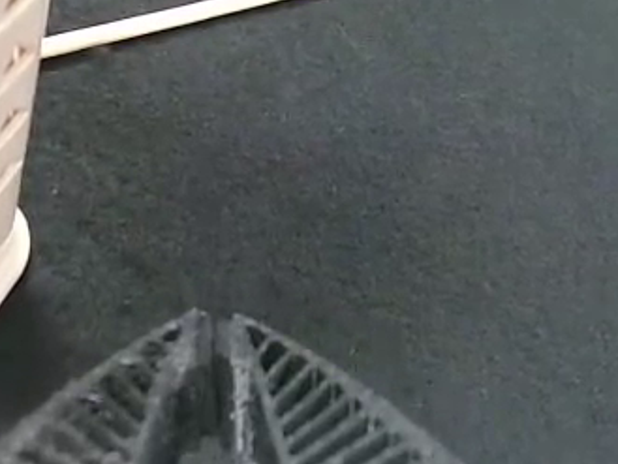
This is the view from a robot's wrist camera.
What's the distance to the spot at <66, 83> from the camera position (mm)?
236 mm
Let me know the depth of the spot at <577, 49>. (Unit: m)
0.322 m
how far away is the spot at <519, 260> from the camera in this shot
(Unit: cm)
25.2 cm
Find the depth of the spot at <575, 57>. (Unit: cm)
31.8 cm
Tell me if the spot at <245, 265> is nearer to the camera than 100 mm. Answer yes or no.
no
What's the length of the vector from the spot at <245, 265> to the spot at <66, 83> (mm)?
74 mm
